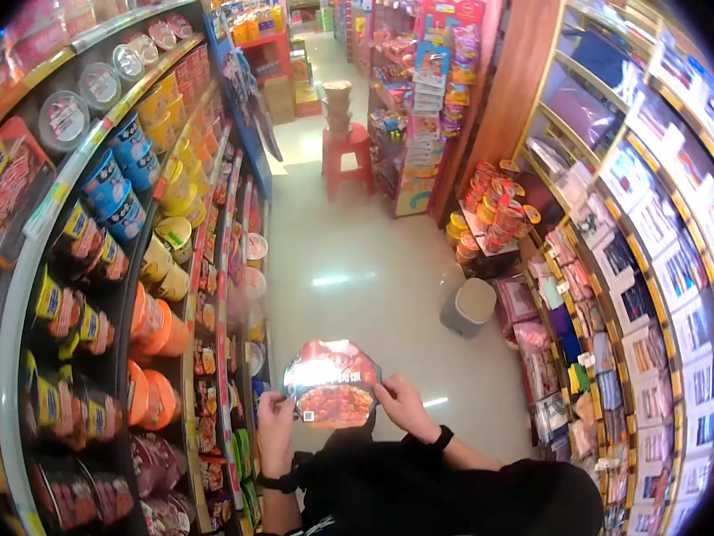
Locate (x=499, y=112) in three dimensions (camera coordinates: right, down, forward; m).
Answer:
(0.681, -0.735, 1.019)

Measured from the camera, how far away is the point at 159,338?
51.6cm

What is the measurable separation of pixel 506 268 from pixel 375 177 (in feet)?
3.393

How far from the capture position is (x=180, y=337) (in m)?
0.591

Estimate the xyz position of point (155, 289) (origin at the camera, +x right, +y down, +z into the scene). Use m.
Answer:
(-0.535, 0.054, 0.586)

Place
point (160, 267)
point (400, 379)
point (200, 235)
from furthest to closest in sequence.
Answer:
point (200, 235) > point (160, 267) > point (400, 379)

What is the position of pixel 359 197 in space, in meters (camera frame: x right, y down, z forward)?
(0.020, -0.488, 1.864)

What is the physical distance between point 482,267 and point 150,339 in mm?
1617

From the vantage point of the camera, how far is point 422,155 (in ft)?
4.394

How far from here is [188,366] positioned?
24.60 inches

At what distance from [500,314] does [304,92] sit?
8.849 ft

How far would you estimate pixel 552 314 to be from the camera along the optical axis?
1.137m

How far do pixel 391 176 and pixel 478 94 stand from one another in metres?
0.772

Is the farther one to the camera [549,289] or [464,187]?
[464,187]

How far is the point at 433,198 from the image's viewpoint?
1655 mm

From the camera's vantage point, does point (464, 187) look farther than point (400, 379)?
Yes

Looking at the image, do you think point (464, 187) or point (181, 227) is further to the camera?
point (464, 187)

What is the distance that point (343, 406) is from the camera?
16.17 inches

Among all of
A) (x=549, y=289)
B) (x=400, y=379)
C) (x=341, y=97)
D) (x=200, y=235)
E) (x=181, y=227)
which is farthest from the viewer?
(x=341, y=97)

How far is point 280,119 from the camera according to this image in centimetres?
234.3

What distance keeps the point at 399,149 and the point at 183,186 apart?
1122mm

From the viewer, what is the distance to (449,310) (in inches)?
57.57

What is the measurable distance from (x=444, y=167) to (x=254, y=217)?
1174mm
